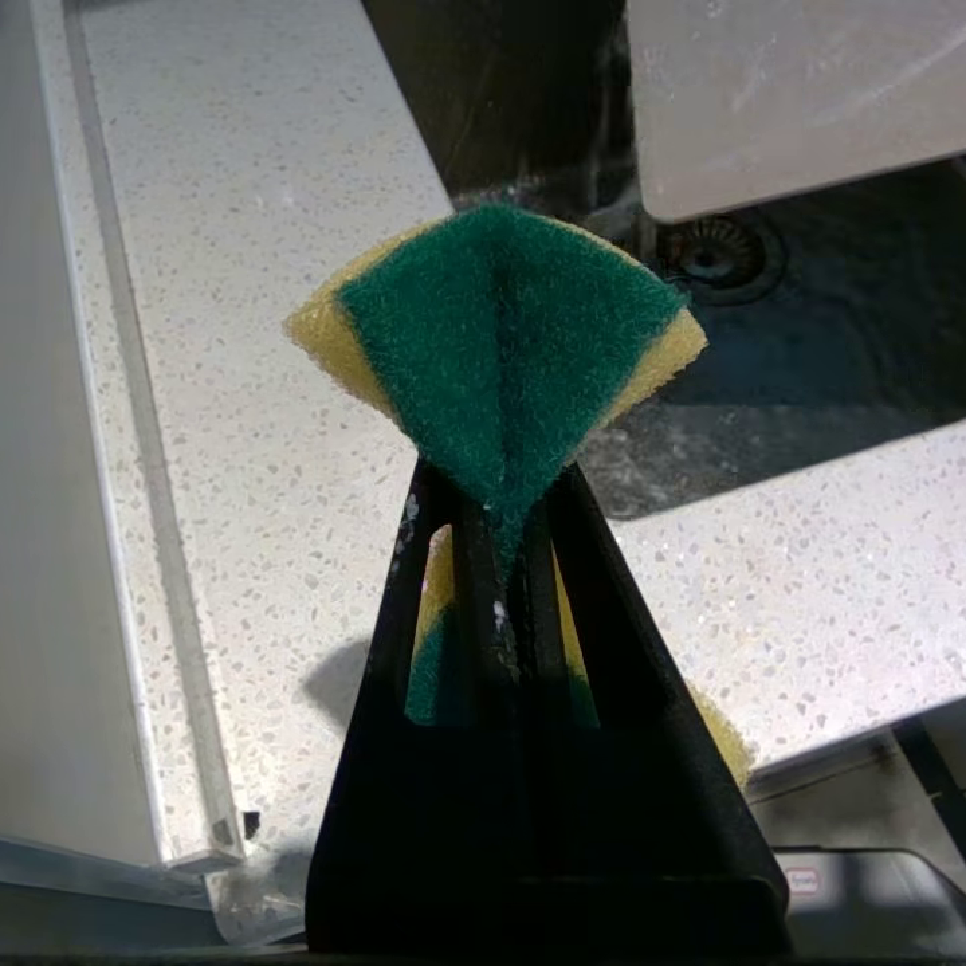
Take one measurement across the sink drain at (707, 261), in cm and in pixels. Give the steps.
Actual size ≈ 9.8 cm
Edges: (663, 266), (783, 253)
Size in the image = √((783 - 663)² + (266 - 253)²) = 121 px
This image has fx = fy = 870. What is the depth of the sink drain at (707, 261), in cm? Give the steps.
Depth = focal length · actual size / size in the image = 870 · 9.8 / 121 = 70.5 cm
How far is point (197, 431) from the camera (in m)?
0.363
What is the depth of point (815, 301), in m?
0.671
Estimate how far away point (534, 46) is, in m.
0.625
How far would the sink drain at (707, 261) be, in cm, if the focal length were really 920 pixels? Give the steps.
Depth = focal length · actual size / size in the image = 920 · 9.8 / 121 = 74.5 cm
